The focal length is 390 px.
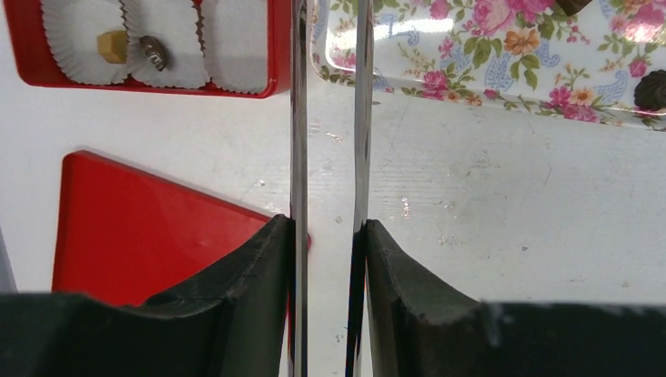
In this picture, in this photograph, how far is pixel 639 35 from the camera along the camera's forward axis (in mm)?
278

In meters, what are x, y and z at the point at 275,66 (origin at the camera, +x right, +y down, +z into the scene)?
(-0.040, -0.085, 0.272)

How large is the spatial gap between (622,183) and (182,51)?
0.384m

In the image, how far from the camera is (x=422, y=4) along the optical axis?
0.293 meters

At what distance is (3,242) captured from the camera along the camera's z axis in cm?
43.5

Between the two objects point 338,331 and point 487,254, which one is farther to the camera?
point 338,331

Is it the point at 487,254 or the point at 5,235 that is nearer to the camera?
the point at 487,254

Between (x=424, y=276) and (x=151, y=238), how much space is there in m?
0.372

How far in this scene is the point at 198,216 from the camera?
15.05 inches

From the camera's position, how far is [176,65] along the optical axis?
1.108 ft

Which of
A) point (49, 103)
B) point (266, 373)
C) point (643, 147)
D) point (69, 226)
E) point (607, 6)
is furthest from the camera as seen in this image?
point (69, 226)

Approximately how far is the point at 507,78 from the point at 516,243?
0.143 metres

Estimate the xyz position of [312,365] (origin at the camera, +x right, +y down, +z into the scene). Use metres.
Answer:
(-0.021, 0.188, 0.420)

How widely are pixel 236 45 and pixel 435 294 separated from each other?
0.990 feet

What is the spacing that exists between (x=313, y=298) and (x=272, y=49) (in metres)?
0.241

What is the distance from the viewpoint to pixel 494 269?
35.5 centimetres

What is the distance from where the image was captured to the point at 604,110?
296 millimetres

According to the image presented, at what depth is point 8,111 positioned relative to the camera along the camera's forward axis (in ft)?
1.252

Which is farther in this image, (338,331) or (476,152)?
(338,331)

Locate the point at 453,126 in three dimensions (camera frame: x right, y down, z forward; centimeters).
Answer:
(10.0, -5.2, 32.2)

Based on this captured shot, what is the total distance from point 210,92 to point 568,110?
268 mm

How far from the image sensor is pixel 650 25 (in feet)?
0.901

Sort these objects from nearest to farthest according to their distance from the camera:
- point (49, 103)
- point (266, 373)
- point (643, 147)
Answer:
point (266, 373) < point (643, 147) < point (49, 103)
